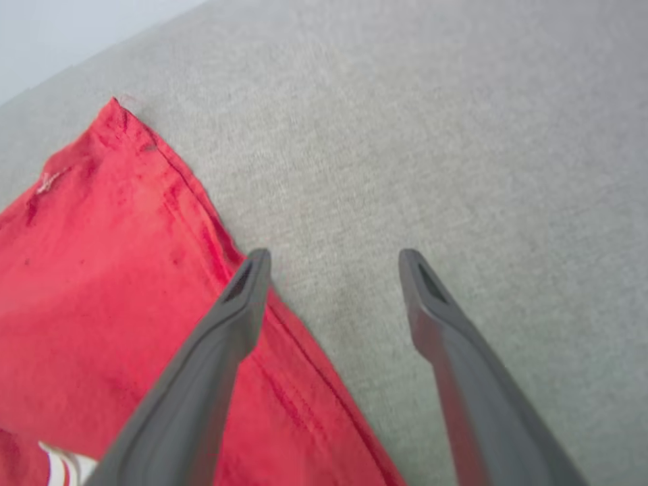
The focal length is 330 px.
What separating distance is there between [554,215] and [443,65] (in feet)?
0.379

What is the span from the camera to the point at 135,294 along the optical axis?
18.2 cm

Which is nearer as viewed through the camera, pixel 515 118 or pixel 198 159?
pixel 515 118

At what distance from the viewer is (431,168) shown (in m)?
0.173

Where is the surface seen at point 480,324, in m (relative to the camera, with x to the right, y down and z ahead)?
(0.068, 0.035, 0.141)

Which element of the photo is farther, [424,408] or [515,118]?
[515,118]

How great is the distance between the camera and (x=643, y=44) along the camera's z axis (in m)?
0.175

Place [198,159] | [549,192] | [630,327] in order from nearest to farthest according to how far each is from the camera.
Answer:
[630,327], [549,192], [198,159]

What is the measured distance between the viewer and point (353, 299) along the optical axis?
0.518 ft

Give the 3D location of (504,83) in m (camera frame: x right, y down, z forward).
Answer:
(0.104, -0.092, 0.185)

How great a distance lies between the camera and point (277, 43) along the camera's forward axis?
0.256m

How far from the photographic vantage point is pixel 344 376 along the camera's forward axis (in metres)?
0.148

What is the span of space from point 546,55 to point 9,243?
37.0 centimetres

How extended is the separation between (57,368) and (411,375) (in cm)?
18.4

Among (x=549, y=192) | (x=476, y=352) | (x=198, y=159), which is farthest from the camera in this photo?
(x=198, y=159)

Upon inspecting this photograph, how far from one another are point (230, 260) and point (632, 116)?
0.722 ft

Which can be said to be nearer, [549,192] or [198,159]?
[549,192]

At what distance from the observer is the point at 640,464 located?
0.363 ft

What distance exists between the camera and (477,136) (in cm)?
17.4

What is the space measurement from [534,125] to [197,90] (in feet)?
0.759

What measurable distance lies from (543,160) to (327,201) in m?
0.111

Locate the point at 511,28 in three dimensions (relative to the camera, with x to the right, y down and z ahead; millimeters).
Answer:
(119, -137, 202)

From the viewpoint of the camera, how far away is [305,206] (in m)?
0.182
